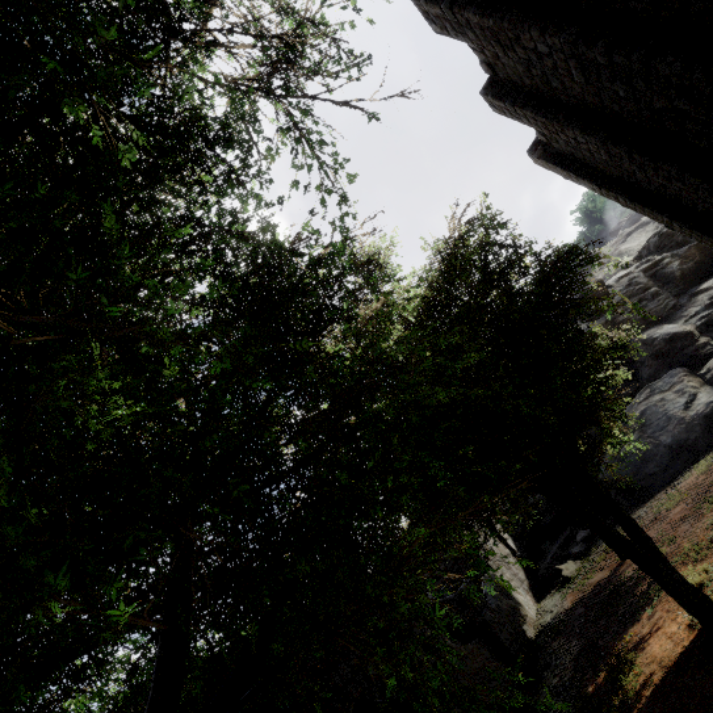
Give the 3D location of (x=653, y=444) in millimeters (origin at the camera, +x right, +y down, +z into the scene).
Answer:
(14452, 4270, 20372)

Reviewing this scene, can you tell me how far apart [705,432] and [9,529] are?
943 inches

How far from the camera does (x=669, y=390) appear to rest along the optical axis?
2118cm

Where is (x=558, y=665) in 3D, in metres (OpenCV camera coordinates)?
(6.30, 9.60, 13.11)

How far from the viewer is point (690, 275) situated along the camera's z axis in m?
25.4

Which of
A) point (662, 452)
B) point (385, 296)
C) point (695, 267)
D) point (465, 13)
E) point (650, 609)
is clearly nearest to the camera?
point (385, 296)

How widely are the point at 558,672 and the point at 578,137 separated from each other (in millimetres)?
15479

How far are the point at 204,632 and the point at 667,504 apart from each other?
18102 mm

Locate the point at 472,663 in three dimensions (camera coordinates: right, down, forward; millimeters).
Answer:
(3509, 9309, 12793)

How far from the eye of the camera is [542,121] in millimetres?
11877

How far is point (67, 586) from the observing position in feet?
6.07

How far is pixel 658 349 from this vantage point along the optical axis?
23.0 metres

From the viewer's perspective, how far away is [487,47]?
9.43 metres

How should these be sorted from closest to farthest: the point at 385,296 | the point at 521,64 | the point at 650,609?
the point at 385,296, the point at 521,64, the point at 650,609

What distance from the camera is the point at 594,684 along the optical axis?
10.6 meters

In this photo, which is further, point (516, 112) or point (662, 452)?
point (662, 452)

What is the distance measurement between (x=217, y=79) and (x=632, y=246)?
2091 inches

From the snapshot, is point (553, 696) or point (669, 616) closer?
point (669, 616)

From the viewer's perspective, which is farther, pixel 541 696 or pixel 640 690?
pixel 541 696

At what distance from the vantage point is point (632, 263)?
94.7 ft

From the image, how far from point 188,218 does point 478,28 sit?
906cm

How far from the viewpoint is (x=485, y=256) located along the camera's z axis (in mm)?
9411

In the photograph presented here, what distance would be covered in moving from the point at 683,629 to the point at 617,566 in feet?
22.8
